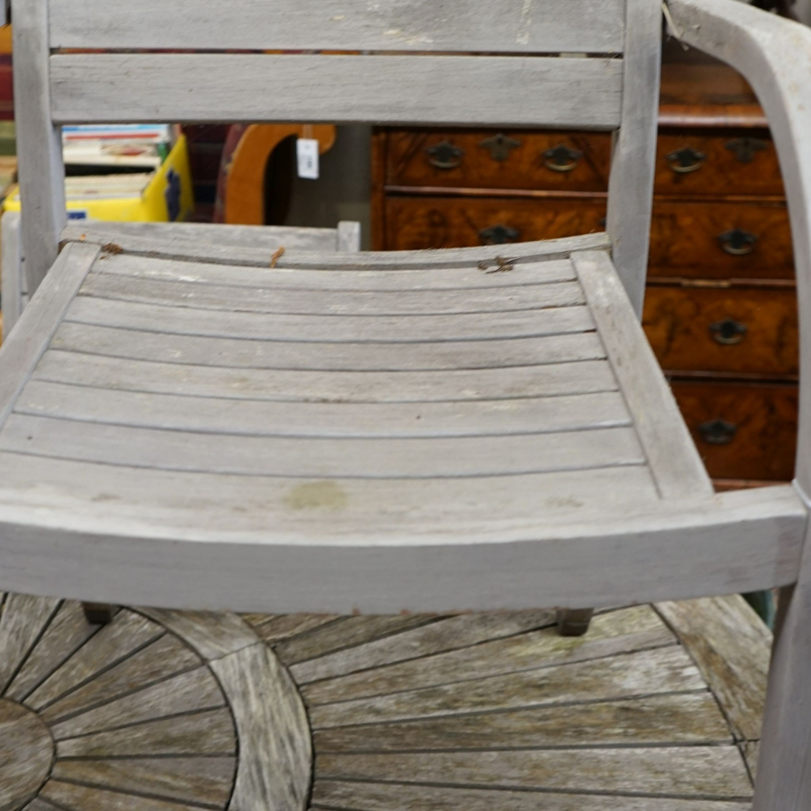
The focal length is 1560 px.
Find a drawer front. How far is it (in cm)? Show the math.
Position in the image: (497, 160)
Edge pixels: (386, 156), (609, 161)
Apparent size = sqrt((609 - 386)^2 + (161 - 156)^2) = 223 px
Actual size ≈ 26.5 cm
Distance from the camera = focal length * actual size / apparent size = 1560 * 26.5 / 223 = 185.4 cm
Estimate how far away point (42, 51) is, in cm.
118.5
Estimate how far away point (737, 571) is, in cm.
86.7
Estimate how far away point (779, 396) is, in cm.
191.0
